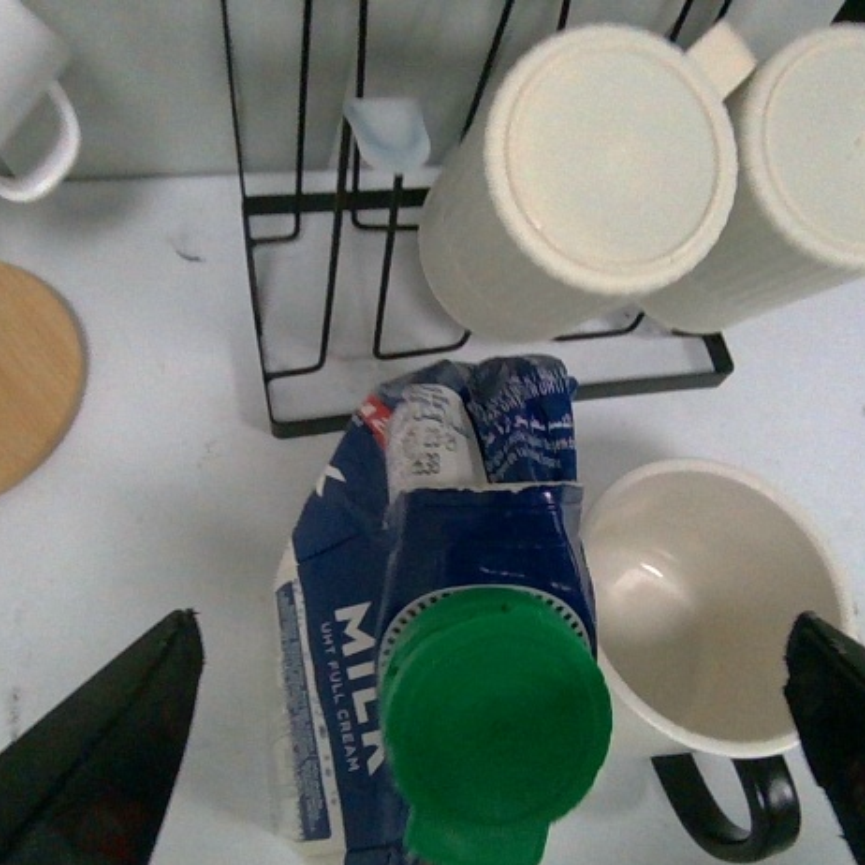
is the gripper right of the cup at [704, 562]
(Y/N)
N.
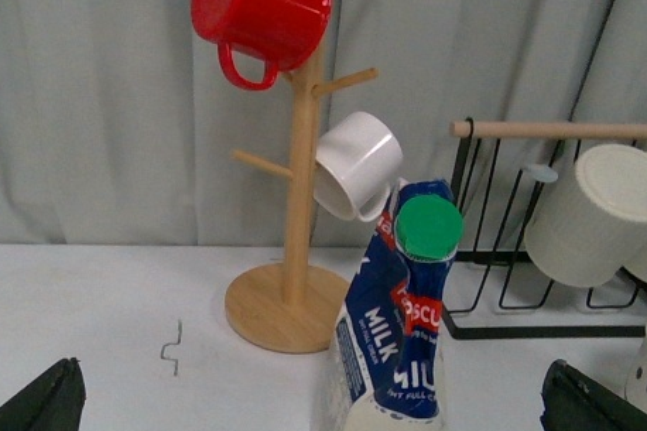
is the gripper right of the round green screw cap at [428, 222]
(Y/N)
N.
